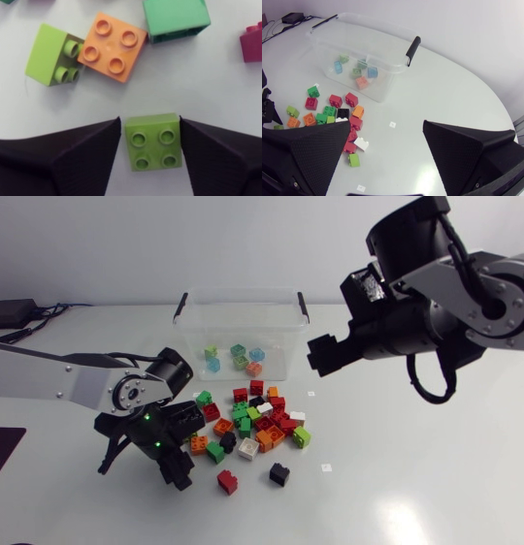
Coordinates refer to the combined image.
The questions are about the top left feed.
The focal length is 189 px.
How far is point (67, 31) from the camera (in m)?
0.122
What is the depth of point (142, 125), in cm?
9.8
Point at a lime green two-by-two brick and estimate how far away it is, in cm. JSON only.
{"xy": [153, 139], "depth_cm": 9.9}
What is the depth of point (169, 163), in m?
0.099
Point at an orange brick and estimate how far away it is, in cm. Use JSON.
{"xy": [112, 47], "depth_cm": 10.3}
